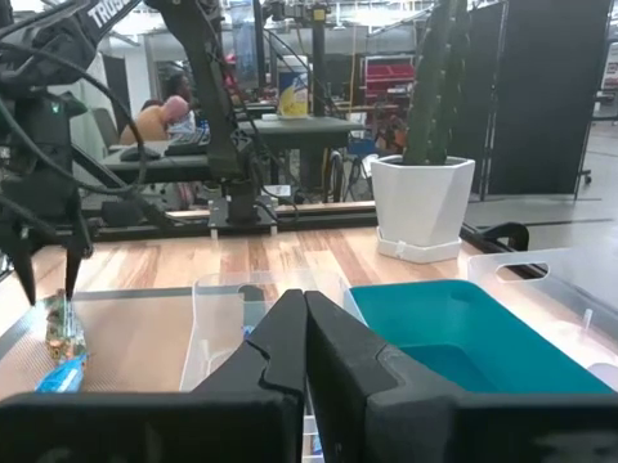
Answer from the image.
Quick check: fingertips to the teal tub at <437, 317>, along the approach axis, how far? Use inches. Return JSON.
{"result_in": 10.1}

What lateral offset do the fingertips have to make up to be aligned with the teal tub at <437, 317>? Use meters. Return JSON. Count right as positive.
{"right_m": 0.160}

